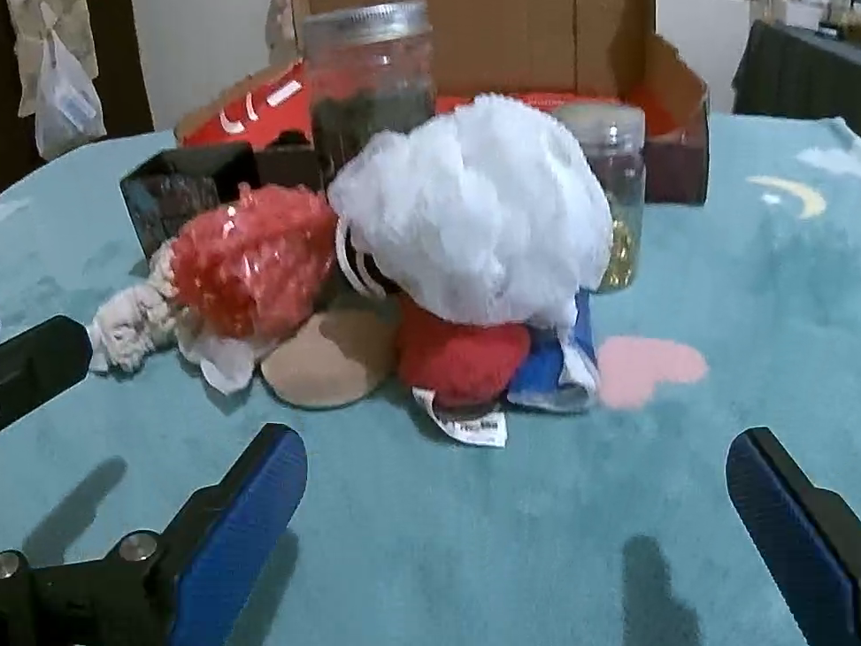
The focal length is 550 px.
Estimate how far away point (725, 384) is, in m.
0.187
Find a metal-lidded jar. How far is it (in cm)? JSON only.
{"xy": [367, 56], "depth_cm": 19.2}
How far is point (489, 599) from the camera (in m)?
0.124
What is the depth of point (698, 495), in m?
0.148
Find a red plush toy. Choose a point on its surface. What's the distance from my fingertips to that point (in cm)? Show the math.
Where the fingertips would meet: pixel (517, 430), depth: about 12.9 cm
Red plush toy: pixel (465, 364), depth: about 16.9 cm
Ahead = object depth - fingertip depth = 16.9 - 12.9 = 4.0 cm
Right of the fingertips: about -1.6 cm
Down from the fingertips: about -1.0 cm
Distance = sqrt(ahead^2 + right^2 + down^2) = sqrt(4.0^2 + (-1.6)^2 + (-1.0)^2) = 4.4 cm
